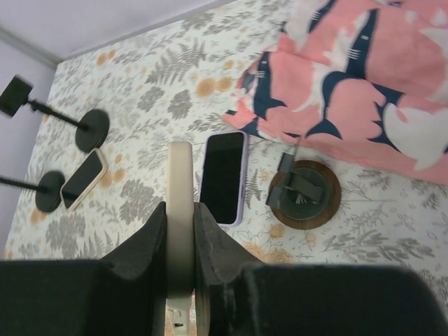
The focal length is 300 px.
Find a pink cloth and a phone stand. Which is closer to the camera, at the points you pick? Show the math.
Pink cloth: at (363, 87), depth ≈ 33.2 cm
Phone stand: at (93, 124), depth ≈ 71.9 cm
Comparison: 33.2 < 71.9
Closer: pink cloth
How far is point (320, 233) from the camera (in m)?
0.380
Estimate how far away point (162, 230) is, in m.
0.105
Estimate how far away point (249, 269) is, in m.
0.037
